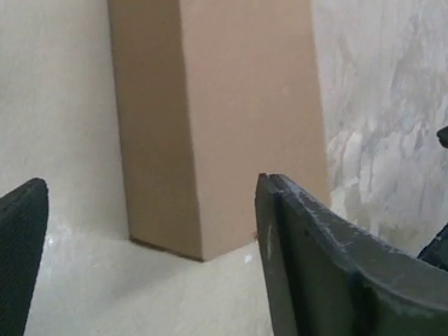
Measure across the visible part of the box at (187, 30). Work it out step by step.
Actual size ≈ 9.9 cm
Endpoints: (111, 38), (312, 18)
Size in the image = √((312 − 111)² + (38 − 18)²) = 202 px
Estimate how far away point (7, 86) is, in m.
0.204
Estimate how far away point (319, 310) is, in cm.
10.1
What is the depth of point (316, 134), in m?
0.258
